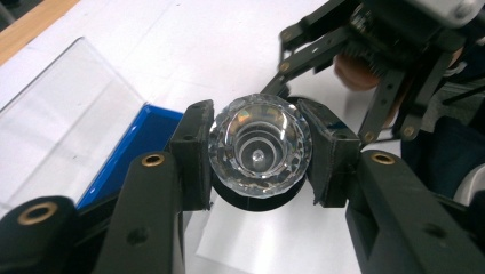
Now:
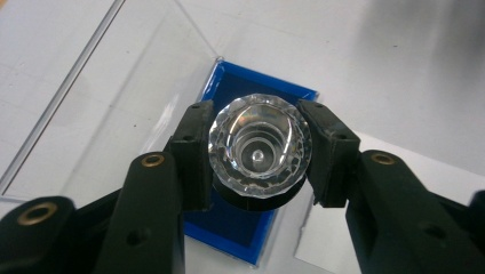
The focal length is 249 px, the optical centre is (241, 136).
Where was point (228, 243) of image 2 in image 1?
hidden
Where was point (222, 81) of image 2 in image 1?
[147, 120]
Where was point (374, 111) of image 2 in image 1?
hidden
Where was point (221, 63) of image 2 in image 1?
[148, 107]
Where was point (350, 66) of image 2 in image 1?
hidden
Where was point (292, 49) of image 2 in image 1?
[206, 97]
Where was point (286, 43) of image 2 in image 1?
[202, 93]
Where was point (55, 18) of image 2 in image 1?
[26, 83]
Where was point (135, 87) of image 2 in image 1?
[80, 129]
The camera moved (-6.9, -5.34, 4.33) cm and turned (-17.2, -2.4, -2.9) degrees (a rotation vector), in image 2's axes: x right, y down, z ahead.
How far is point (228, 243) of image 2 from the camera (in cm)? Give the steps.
In image 1: hidden, so can't triangulate
Depth ~ 16.5 cm
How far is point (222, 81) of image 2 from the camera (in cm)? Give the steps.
In image 1: (147, 120)
Lens distortion: small
Without the rotation = (147, 120) rotated by (17.2, 2.4, 2.9) degrees = (156, 37)
Disparity in x = 156 - 222 = -66 px
Pixels from centre = 156 - 241 = -85 px
Depth = (focal length * move right - pixels from centre * move ahead) / disparity = (249 * (-6.9) - (-85) * 4.33) / (-66) = (-1718.1 - (-368.05)) / (-66) = -1350.05 / (-66) = 20.5 cm
